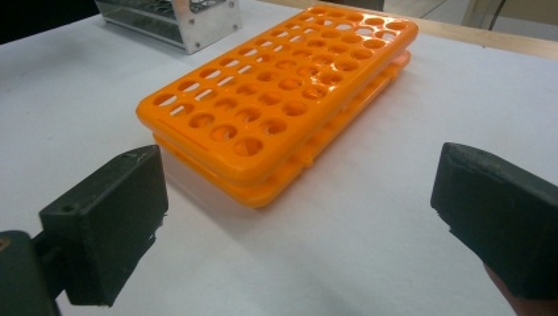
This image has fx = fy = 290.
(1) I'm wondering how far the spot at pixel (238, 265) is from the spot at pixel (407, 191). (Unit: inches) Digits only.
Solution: 4.9
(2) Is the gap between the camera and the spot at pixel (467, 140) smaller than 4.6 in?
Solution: no
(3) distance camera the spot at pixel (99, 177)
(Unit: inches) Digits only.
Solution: 2.7
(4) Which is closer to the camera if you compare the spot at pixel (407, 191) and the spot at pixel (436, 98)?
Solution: spot at pixel (407, 191)
